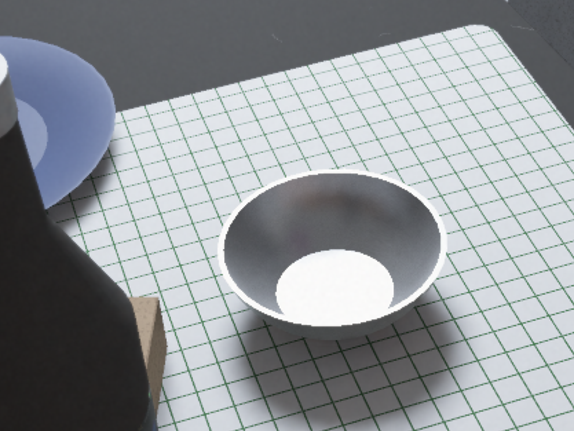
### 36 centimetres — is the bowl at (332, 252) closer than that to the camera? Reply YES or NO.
NO

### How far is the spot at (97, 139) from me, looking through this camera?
86.4 centimetres

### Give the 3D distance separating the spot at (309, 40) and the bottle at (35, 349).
51.9 centimetres

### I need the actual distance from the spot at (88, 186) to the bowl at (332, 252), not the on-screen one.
16.3 centimetres

